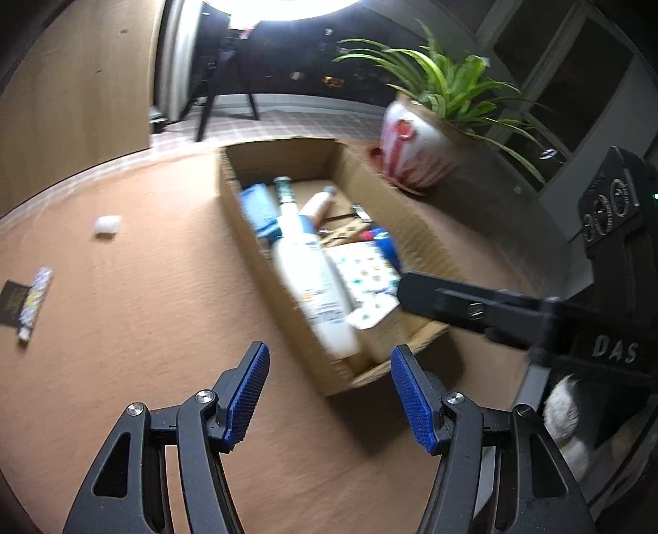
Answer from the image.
* **camera range to the spot at (269,492):** 5.2 inches
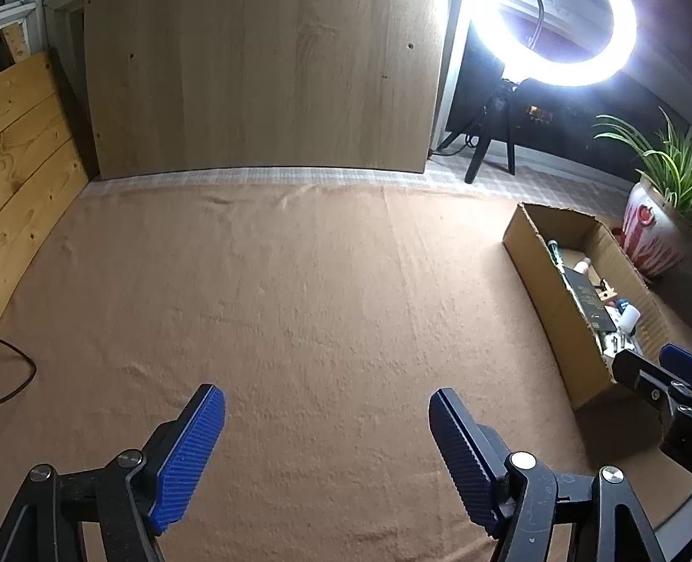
* **camera range to the spot at (398,167):** 20.6 inches
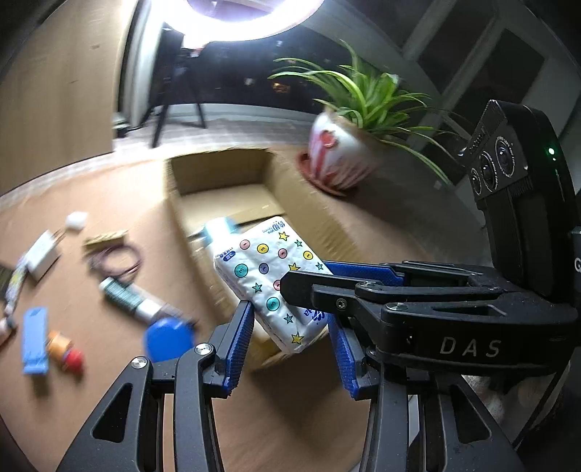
* **camera range to the spot at (266,178):** 13.7 inches
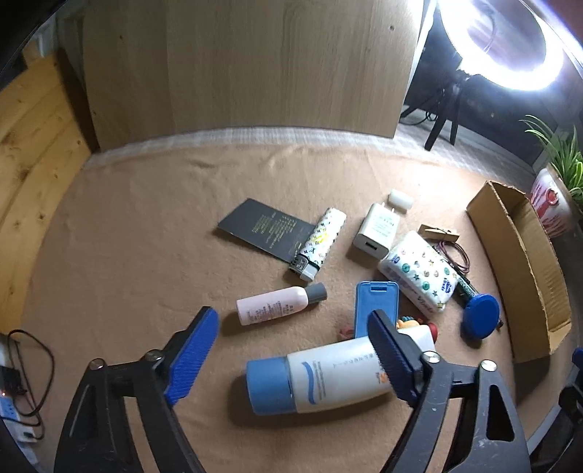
* **camera range to the spot at (257,306):** 6.3 inches
